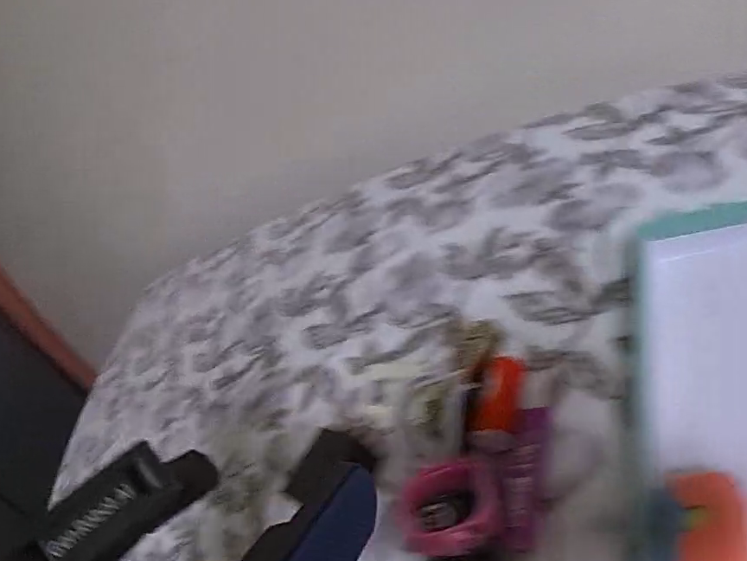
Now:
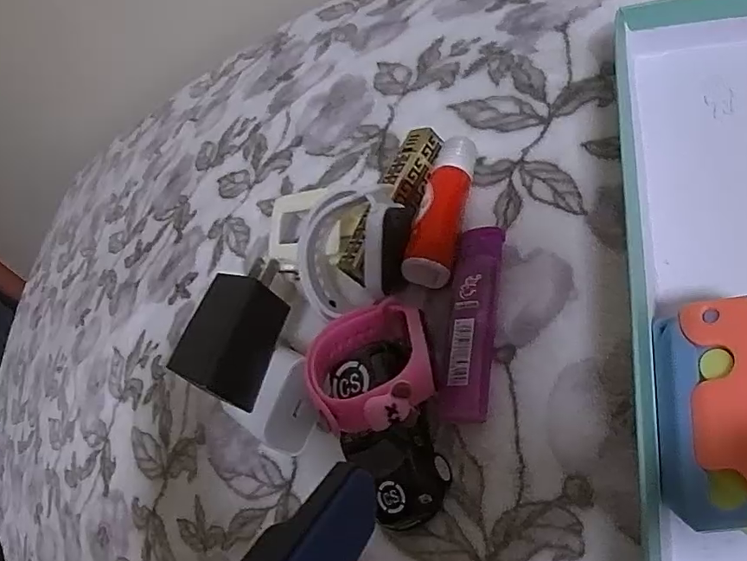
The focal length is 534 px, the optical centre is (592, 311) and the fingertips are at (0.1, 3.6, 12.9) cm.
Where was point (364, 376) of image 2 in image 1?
[446, 516]
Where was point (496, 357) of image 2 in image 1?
[543, 506]
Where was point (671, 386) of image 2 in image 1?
[665, 533]
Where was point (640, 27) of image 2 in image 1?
[659, 237]
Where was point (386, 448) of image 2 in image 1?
out of view
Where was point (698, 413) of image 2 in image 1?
[683, 551]
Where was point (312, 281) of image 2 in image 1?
[403, 440]
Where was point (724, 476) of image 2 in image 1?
out of view
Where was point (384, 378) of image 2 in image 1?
[460, 518]
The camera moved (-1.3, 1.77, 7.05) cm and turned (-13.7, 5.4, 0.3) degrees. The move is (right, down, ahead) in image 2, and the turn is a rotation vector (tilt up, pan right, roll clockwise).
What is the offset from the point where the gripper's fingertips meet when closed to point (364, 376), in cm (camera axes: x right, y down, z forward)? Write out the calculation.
Match in image 1: (446, 516)
Lens distortion: large, but it has little effect on this depth
Without the rotation = (446, 516) rotated by (13.7, -5.4, -0.3) degrees = (402, 384)
Disparity in x = 402 - 364 = 38 px
Pixels from centre = 402 - 592 = -190 px
Depth = (focal length * move right - pixels from centre * move ahead) / disparity = (534 * (-1.3) - (-190) * 7.05) / 38 = (-694.2 - (-1339.5)) / 38 = 645.3 / 38 = 17.0 cm
Right of the camera ~ -7.8 cm
Down from the camera ~ 2.2 cm
From the fingertips = (right, down, depth) - fingertips = (-7.8, 2.2, 17.0) - (0.1, 3.6, 12.9) = (-7.9, -1.4, 4.1) cm
Between the fingers? no
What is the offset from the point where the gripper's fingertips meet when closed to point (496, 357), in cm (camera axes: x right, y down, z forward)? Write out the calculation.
Match in image 1: (543, 506)
Lens distortion: too large to triangulate
Depth by eye ~ 19.7 cm
Right of the camera = (x - centre x) * depth / focal length = (496 - 592) * 19.7 / 534 = -3.5 cm
Down from the camera = (y - centre y) * depth / focal length = (357 - 311) * 19.7 / 534 = 1.7 cm
From the fingertips = (right, down, depth) - fingertips = (-3.5, 1.7, 19.7) - (0.1, 3.6, 12.9) = (-3.6, -1.9, 6.8) cm
Between the fingers? no
